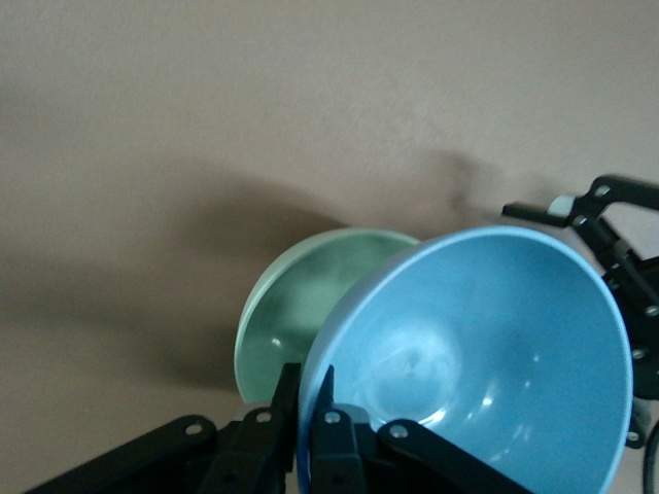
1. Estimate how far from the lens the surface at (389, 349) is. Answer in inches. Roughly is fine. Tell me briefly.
The distance from the camera to the surface at (389, 349) is 8 in.
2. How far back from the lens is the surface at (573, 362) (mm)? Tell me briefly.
The camera is separated from the surface at (573, 362) by 176 mm.
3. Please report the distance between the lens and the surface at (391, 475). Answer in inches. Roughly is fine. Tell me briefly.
Measured from the camera, the surface at (391, 475) is 4 in away.
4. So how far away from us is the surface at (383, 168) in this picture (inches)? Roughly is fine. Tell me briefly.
The distance between the lens and the surface at (383, 168) is 10 in.
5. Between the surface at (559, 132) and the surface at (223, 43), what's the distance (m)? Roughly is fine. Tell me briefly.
Measured point to point, the surface at (559, 132) and the surface at (223, 43) are 0.24 m apart.
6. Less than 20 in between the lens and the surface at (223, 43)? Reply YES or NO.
YES
